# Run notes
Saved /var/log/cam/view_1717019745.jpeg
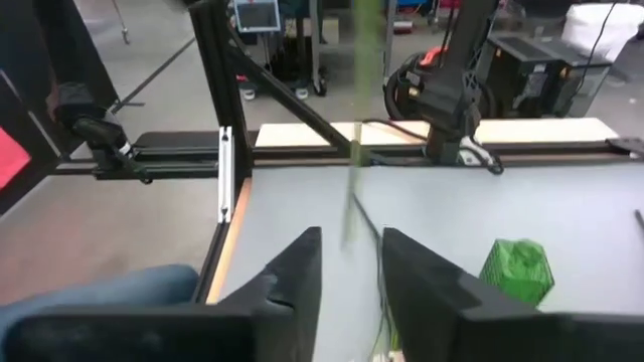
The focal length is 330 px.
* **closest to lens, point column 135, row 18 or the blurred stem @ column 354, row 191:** blurred stem @ column 354, row 191
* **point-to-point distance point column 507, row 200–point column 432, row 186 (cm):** 11.7
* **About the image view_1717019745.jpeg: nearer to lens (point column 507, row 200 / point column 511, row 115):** point column 507, row 200
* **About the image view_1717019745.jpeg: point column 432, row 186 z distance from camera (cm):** 53.8
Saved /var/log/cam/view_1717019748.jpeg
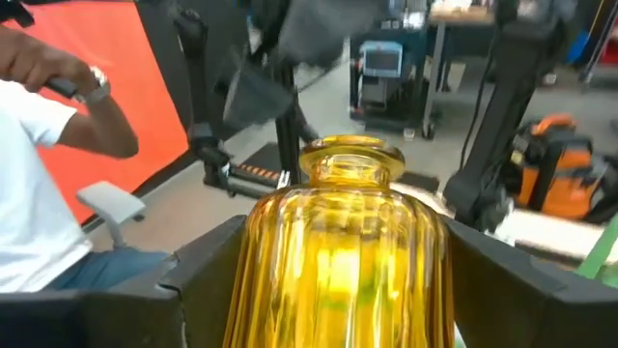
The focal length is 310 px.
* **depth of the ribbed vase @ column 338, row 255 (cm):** 7.1
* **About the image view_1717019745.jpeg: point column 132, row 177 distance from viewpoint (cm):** 59.4
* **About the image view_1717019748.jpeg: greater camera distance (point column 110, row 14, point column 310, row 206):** point column 110, row 14
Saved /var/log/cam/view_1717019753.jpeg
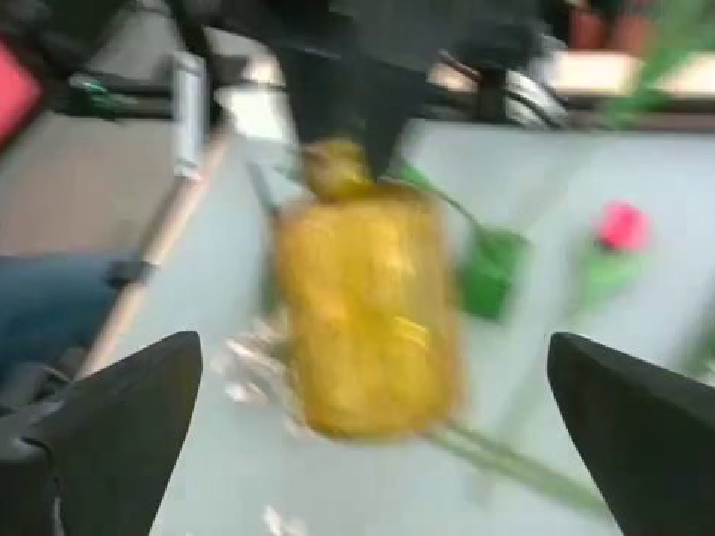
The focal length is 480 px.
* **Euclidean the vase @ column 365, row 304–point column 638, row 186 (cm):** 49.6
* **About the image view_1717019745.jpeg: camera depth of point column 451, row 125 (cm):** 50.8
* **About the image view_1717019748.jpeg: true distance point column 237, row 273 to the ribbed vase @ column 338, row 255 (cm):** 2.9
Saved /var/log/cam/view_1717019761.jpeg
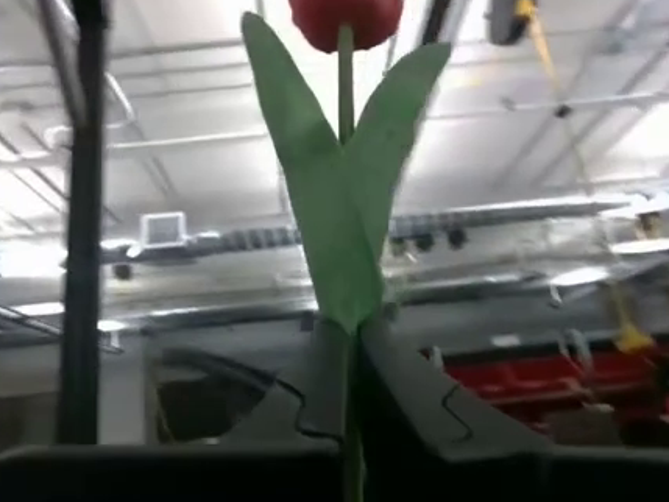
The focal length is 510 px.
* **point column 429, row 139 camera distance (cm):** 359.7
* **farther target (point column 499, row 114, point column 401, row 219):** point column 401, row 219
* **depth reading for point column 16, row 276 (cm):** 410.9
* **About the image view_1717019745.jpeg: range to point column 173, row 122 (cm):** 240.8
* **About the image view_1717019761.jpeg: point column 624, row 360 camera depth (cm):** 415.0
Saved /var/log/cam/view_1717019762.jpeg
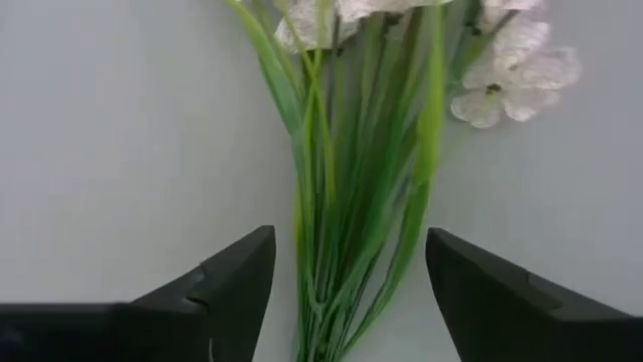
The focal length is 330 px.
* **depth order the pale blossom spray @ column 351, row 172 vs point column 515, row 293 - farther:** pale blossom spray @ column 351, row 172
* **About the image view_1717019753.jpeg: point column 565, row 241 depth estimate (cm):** 49.8
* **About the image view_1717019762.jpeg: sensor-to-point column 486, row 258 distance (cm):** 7.9
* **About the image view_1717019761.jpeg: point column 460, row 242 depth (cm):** 480.3
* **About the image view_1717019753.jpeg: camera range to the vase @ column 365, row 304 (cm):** 14.8
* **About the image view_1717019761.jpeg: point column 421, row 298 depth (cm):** 478.9
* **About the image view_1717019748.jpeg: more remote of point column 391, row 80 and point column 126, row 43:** point column 391, row 80
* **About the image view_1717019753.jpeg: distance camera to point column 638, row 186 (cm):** 53.1
